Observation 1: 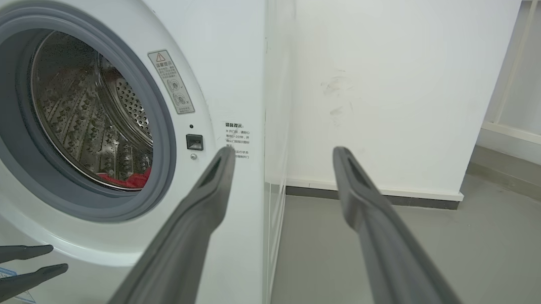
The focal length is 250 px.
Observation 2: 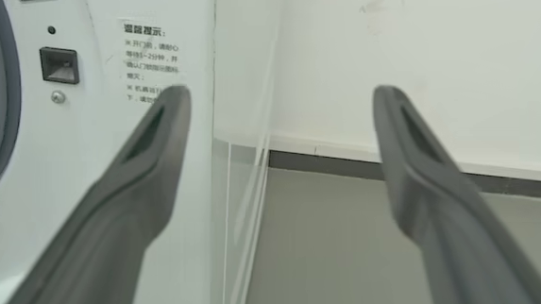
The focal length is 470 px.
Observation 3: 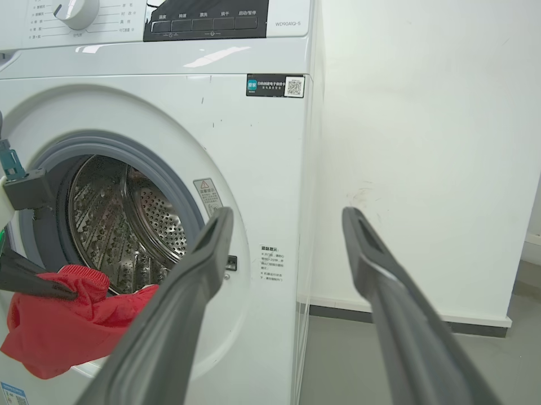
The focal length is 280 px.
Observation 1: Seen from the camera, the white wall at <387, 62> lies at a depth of 81.0 centimetres.
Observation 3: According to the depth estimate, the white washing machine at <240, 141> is 33.5 centimetres from the camera.
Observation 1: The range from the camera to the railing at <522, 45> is 105.1 centimetres.
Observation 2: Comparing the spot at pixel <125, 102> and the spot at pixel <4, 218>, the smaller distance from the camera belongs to the spot at pixel <125, 102>.
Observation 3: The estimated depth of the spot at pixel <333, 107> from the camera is 89.4 centimetres.
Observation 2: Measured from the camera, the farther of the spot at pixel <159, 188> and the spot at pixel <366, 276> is the spot at pixel <366, 276>.
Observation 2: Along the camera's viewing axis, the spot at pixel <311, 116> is 97.4 centimetres out.
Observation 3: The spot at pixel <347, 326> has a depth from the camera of 98.8 centimetres.
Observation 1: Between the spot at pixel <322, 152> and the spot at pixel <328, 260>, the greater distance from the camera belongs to the spot at pixel <322, 152>.
